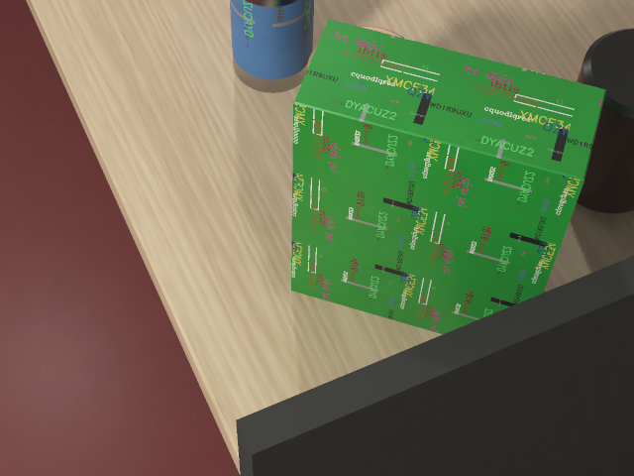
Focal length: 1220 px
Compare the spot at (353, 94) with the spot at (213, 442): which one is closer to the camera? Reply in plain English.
The spot at (353, 94) is closer.
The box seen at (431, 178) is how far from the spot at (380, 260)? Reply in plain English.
I'd say 3.8 inches.
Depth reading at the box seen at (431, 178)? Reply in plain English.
It's roughly 25.3 inches from the lens.
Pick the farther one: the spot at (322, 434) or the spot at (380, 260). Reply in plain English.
The spot at (380, 260) is further.
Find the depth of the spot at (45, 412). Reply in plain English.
Estimated at 58.0 inches.
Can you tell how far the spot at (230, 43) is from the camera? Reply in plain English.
Estimated at 35.5 inches.
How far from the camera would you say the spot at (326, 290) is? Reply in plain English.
Approximately 30.6 inches.
